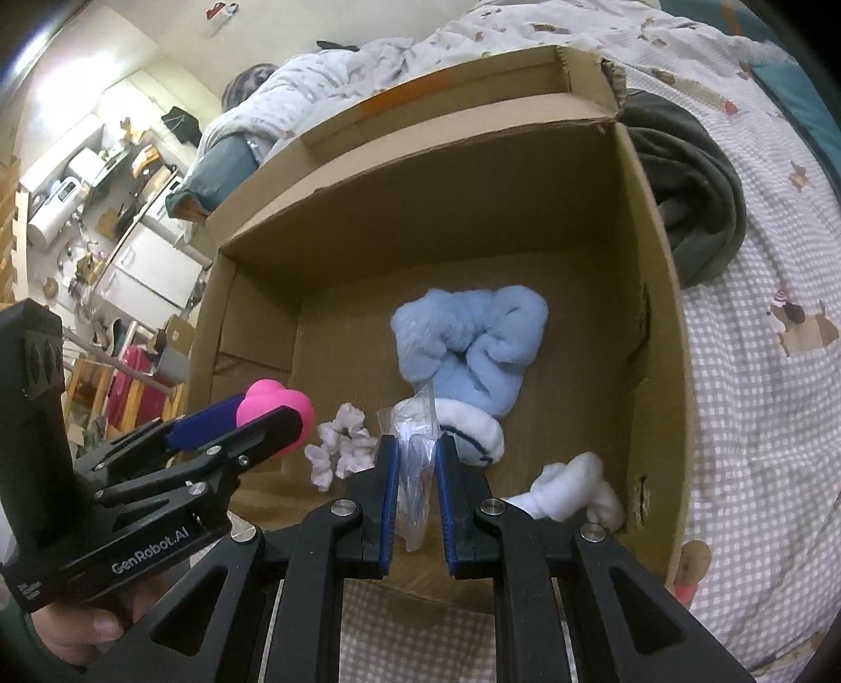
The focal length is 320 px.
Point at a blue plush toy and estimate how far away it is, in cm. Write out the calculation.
Position in the image: (474, 342)
Opposite edges: (394, 313), (534, 359)
Apparent span = √((534 - 394)² + (359 - 313)²) = 147 px
Physical span ≈ 7.7 cm
Depth = focal length · physical span / apparent span = 320 · 7.7 / 147 = 16.8 cm
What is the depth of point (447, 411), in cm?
16.2
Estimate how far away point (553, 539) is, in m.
0.07
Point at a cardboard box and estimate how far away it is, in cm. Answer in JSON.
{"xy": [494, 172], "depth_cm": 13.2}
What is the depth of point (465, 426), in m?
0.15
